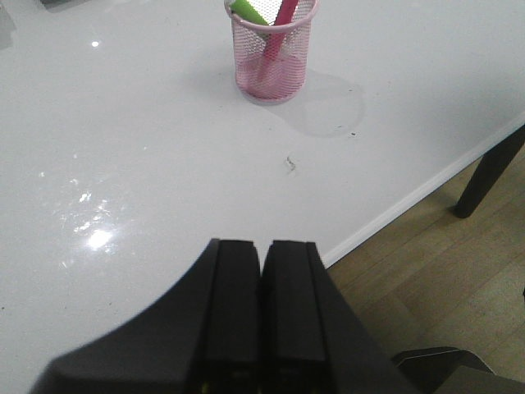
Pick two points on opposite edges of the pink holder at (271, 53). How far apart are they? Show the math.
Real size ≈ 7.4 cm
Edges: (234, 51), (307, 51)
Size in pixels = 307 - 234 = 73 px
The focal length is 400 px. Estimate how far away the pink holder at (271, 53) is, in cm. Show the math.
Depth = focal length * real size / size in pixels = 400 * 7.4 / 73 = 40.5 cm
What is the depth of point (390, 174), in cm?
39.1
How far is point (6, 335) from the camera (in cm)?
31.9
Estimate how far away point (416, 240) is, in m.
1.133
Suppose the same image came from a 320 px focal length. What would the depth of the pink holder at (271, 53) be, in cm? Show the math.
Depth = focal length * real size / size in pixels = 320 * 7.4 / 73 = 32.4 cm
